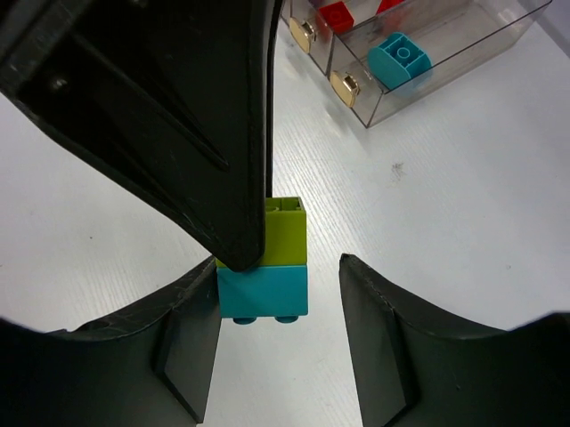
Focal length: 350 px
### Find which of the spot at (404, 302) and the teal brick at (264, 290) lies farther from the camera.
the teal brick at (264, 290)

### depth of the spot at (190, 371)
approximately 3.8 inches

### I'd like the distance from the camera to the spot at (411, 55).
approximately 14.4 inches

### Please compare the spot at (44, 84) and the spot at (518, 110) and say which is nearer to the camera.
the spot at (44, 84)

